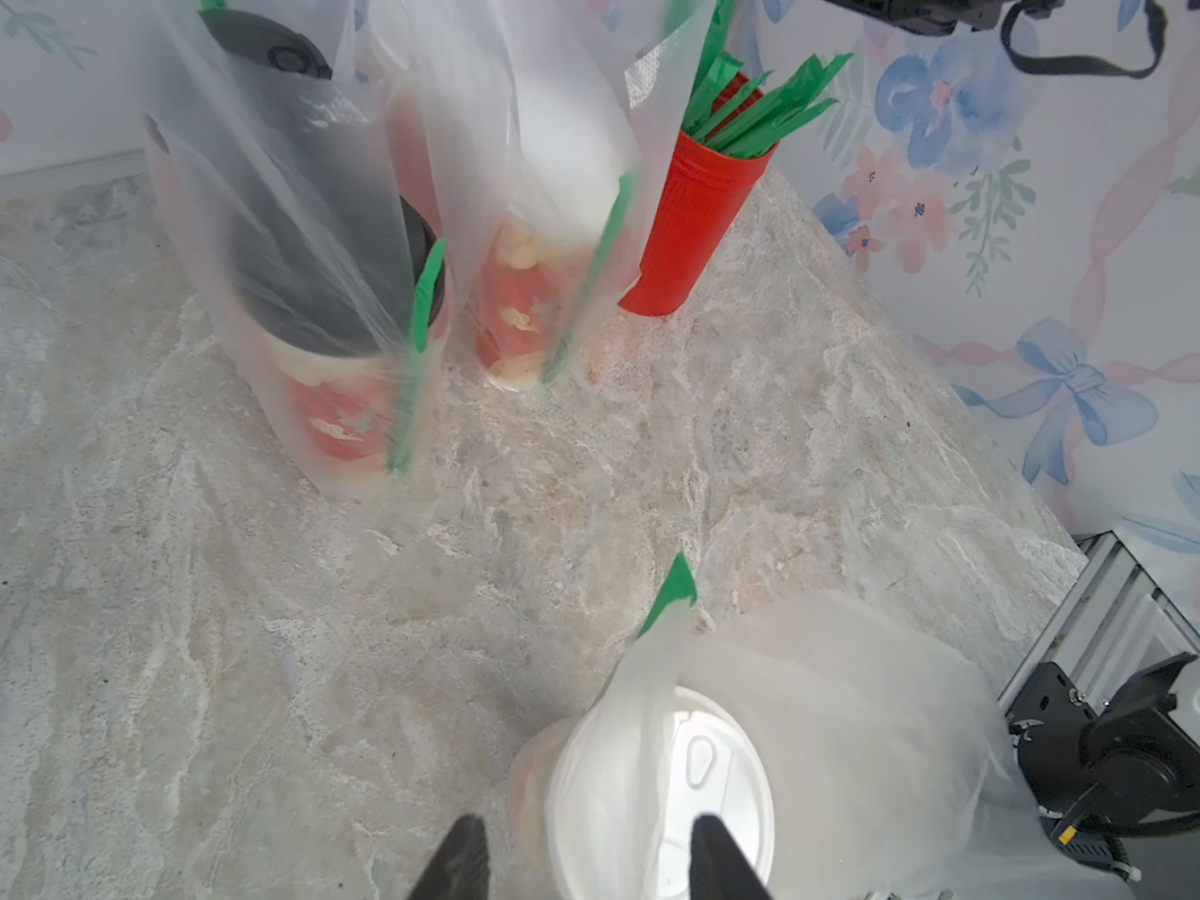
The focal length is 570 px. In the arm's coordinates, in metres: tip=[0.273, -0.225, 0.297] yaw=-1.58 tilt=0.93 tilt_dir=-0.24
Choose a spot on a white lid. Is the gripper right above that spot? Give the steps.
White lid: at (715, 774)
Going straight down, the gripper lands at: (456, 802)
Offset right in the image ≈ 0.079 m
Offset up in the image ≈ 0.011 m
Image right, in the arm's axes = (cos(yaw), sin(yaw)) = (cos(-1.58), sin(-1.58)) = (-0.009, -1.000)
Image up, in the arm's axes = (-sin(yaw), cos(yaw)) = (1.000, -0.009)
Move = offset right * image right + offset up * image up = 0.079 * (-0.009, -1.000) + 0.011 * (1.000, -0.009) = (0.010, -0.079) m
Goal = tip + move = (0.273, -0.225) + (0.010, -0.079) = (0.283, -0.304) m
Distance to move = sqrt(0.010^2 + (-0.079)^2) = 0.080 m
Lined up (within 0.02 m)? 0.080 >= 0.02, so no
